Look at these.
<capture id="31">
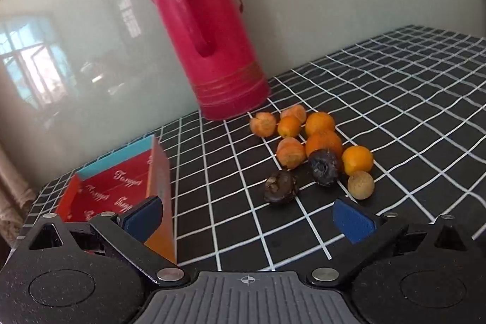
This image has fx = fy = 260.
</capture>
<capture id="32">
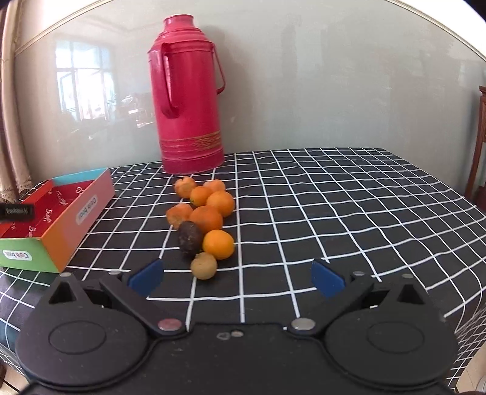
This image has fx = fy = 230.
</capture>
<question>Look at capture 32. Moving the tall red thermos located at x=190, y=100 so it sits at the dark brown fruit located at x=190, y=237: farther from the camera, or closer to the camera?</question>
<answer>Closer.</answer>
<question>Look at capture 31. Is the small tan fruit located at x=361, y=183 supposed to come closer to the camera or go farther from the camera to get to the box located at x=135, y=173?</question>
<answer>Farther.</answer>
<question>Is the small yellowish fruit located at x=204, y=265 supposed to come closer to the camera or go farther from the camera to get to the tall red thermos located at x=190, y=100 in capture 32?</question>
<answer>Farther.</answer>
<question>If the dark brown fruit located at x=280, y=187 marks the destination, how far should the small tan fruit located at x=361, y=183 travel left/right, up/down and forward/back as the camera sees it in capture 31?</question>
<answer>Left 69 mm / down 9 mm / forward 37 mm.</answer>
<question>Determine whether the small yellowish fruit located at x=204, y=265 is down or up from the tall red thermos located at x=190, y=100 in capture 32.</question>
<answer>Down.</answer>
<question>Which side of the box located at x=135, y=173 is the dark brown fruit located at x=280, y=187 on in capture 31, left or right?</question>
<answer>Right.</answer>
